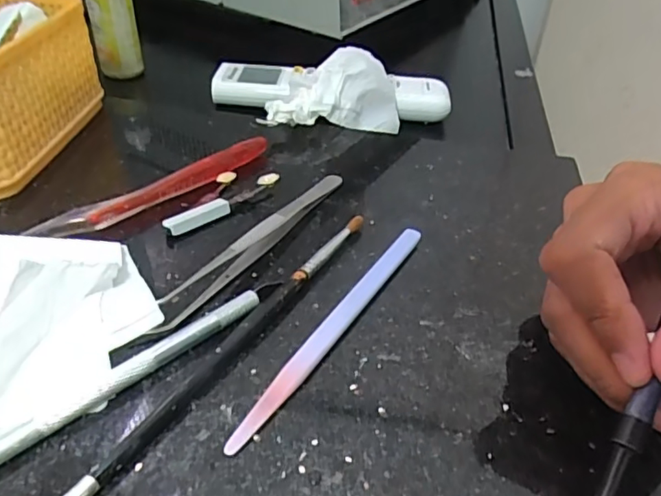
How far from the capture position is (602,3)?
1015 millimetres

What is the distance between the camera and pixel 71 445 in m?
0.181

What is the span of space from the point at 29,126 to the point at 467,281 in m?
0.233

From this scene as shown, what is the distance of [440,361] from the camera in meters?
0.212

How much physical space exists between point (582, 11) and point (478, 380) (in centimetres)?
102.8

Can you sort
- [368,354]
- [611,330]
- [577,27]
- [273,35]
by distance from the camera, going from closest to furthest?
[611,330] < [368,354] < [273,35] < [577,27]

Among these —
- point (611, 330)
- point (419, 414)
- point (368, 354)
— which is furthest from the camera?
point (368, 354)

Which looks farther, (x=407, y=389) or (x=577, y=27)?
(x=577, y=27)

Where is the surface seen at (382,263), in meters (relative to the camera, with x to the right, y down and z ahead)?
(0.025, 0.007, 0.254)

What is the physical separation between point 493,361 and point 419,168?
147mm

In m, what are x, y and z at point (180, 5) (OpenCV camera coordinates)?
(-0.137, -0.224, 0.527)

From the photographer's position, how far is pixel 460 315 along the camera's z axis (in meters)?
0.231

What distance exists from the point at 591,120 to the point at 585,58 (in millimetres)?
118

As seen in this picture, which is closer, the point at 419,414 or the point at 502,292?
the point at 419,414

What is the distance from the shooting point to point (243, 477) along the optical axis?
17.3cm

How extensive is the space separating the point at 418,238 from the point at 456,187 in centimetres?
6.2

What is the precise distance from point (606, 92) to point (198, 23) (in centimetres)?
85.8

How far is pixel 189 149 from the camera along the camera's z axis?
0.511 metres

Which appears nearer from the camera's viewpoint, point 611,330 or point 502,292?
point 611,330

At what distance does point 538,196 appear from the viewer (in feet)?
1.004

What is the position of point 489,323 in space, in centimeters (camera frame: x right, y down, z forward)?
(6.8, 3.2, 22.9)

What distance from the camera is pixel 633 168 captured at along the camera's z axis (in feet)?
0.607

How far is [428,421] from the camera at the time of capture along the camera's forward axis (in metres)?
0.191
